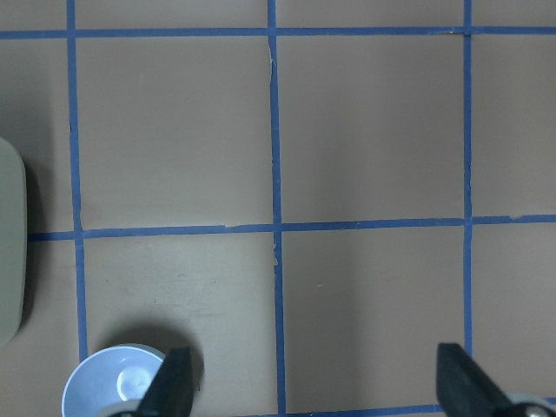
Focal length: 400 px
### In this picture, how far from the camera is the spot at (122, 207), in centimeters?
49.1 cm

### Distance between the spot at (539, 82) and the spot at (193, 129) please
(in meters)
0.440 m

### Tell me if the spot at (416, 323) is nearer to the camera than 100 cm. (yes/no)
Yes

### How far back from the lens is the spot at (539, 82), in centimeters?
51.1 cm

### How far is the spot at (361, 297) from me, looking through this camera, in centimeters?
50.7 cm

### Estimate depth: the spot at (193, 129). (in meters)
0.493 m

